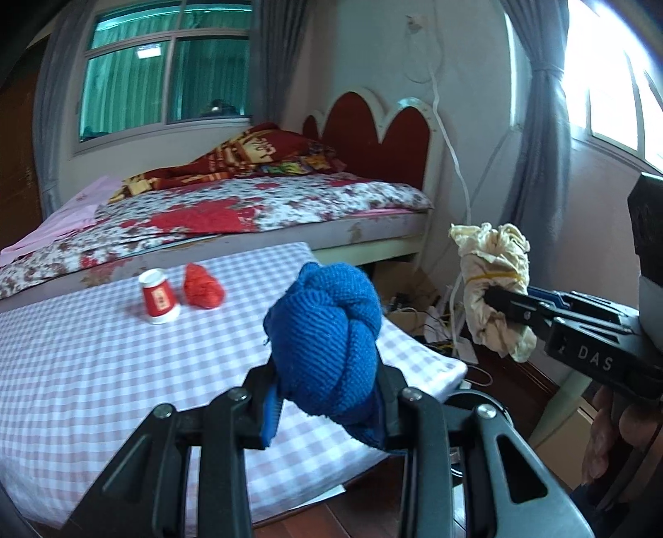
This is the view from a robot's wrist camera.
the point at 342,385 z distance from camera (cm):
7.8
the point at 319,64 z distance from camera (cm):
154.2
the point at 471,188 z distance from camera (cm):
89.4
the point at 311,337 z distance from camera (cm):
8.2
